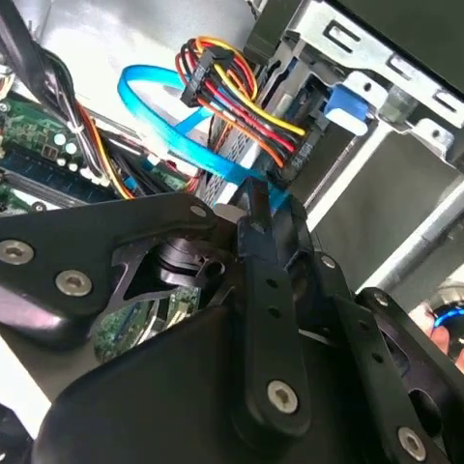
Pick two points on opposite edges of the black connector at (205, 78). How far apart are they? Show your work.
Actual size ≈ 2.5 cm
Endpoints: (191, 106), (221, 48)
Size in pixels = √((221 - 191)² + (106 - 48)²) = 65 px
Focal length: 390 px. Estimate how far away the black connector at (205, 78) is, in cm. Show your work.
Distance = focal length × actual size / size in pixels = 390 × 2.5 / 65 = 15.0 cm
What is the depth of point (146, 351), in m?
0.068
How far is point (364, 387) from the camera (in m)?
0.074
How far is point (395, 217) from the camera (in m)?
0.212
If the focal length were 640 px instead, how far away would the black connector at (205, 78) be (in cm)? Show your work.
Distance = focal length × actual size / size in pixels = 640 × 2.5 / 65 = 24.6 cm
